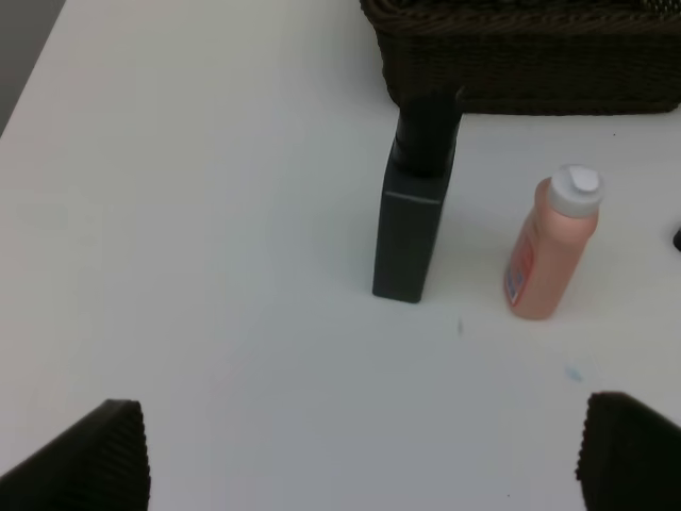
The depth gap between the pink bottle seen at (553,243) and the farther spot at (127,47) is twenty-one centimetres.
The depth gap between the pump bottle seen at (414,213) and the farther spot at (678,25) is eight centimetres.
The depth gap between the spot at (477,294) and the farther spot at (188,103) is ten centimetres.
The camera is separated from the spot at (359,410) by thirty-nine centimetres.
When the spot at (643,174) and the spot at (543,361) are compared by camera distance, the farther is the spot at (643,174).
